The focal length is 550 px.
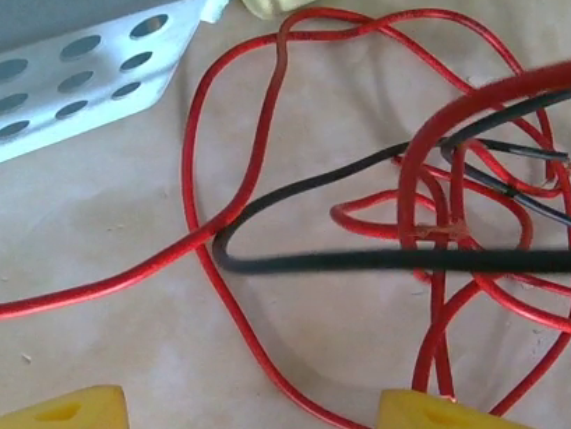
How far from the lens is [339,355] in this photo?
0.544 feet

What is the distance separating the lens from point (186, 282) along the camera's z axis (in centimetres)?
15.4

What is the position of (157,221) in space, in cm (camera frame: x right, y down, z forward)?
(-3.7, 0.2, 15.5)

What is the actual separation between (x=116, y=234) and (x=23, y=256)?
0.025 m

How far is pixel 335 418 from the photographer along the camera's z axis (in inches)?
6.19

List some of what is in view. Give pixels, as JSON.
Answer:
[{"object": "black cable", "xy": [439, 257]}, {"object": "red cable", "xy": [267, 361]}]

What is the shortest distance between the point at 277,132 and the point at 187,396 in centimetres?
8.5

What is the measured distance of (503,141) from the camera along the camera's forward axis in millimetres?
215

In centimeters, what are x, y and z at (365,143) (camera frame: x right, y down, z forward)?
(2.7, -2.4, 19.0)

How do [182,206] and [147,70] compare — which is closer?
[147,70]

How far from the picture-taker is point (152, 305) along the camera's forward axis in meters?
0.149

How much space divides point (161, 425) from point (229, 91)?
0.333ft

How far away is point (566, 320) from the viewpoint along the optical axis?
7.36 inches

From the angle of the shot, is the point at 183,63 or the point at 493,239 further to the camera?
the point at 493,239

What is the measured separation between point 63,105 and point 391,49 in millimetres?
127

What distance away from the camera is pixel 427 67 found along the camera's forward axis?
211 millimetres

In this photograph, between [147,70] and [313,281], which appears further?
[313,281]

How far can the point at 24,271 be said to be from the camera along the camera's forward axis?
13.8 centimetres
